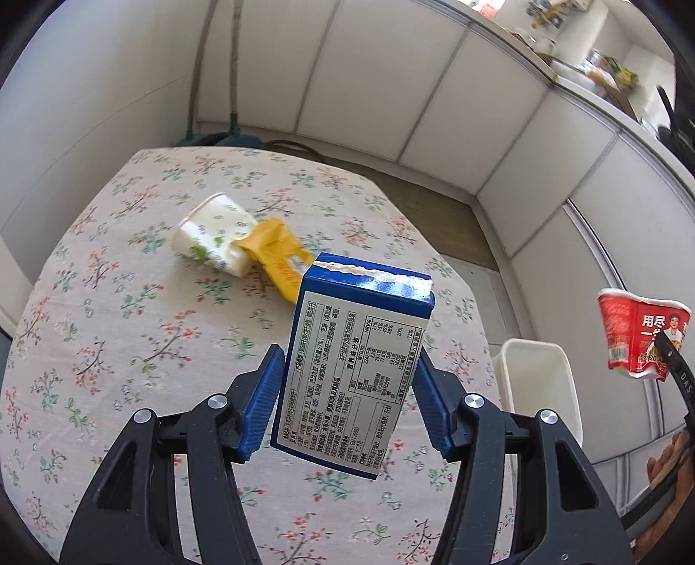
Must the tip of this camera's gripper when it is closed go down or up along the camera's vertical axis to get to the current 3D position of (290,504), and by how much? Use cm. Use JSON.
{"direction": "down", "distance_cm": 14.7}

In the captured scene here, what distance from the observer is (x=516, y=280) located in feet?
2.698

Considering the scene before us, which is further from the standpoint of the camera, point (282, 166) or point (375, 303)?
point (282, 166)

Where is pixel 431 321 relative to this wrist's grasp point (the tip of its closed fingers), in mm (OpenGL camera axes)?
(105, -12, -191)

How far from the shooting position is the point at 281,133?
0.857m

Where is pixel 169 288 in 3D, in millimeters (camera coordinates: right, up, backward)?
(-184, -4, -234)

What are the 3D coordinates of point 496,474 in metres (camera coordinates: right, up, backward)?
(0.035, -0.044, -0.043)

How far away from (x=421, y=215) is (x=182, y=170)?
0.820 m

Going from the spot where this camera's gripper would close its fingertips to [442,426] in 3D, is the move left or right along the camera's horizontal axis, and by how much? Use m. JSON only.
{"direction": "right", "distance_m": 0.028}

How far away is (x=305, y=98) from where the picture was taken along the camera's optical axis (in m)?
0.743

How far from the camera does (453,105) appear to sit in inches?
29.38

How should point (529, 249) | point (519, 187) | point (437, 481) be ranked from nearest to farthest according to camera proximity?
point (437, 481) < point (529, 249) < point (519, 187)

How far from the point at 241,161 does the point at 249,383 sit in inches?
15.00

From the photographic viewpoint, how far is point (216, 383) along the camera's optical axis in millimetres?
203

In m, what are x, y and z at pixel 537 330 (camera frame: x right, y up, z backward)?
(0.589, -0.144, -0.672)

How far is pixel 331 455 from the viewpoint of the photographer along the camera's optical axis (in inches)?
3.84

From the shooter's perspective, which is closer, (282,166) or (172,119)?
(282,166)

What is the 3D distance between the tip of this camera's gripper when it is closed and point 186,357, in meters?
0.167

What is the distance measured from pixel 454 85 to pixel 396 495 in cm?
105.6

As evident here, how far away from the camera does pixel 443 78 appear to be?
66.3 cm

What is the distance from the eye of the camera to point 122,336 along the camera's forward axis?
7.39 inches

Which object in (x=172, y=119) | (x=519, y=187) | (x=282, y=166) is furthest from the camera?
(x=519, y=187)

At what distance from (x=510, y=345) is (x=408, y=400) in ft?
0.680

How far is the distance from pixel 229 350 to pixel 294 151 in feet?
2.924

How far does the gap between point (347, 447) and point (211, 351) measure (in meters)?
0.174

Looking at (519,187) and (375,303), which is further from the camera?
(519,187)

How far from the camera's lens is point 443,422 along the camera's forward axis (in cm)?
6.8
